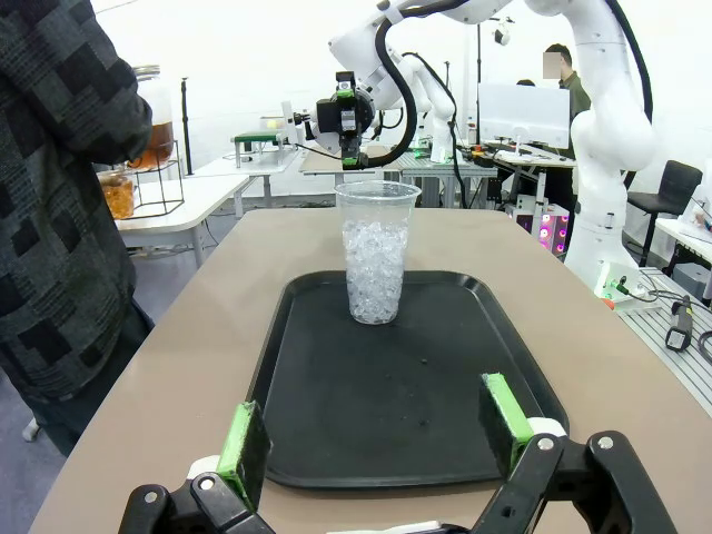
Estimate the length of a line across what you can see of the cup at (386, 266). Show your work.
Real size ~ 15.8 cm
Opposite edges: (377, 182), (393, 319)
Size in the image = sqrt((393 - 377)**2 + (319 - 182)**2) = 138 px
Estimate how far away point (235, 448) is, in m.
0.11
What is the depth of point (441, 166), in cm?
221.1
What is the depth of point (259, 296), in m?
0.52
